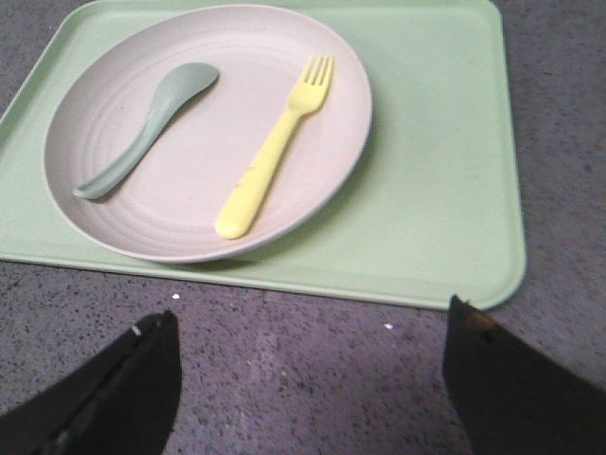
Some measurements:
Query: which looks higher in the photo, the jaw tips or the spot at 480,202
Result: In the photo, the spot at 480,202 appears higher than the jaw tips.
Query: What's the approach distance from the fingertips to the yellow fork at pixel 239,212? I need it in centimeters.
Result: Estimated 17.9 cm.
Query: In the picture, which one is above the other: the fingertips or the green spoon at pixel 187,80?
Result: The green spoon at pixel 187,80 appears above the fingertips in the picture.
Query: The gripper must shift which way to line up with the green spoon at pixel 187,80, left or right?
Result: Confirmed: left.
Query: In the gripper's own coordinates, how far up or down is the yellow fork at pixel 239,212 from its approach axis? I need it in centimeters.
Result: It's 3.0 cm down.
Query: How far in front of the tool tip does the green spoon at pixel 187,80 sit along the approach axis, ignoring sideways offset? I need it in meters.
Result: 0.271 m from the fingertips.
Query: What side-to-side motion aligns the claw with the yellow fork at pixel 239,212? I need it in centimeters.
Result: Best guess: 4.3 cm left.
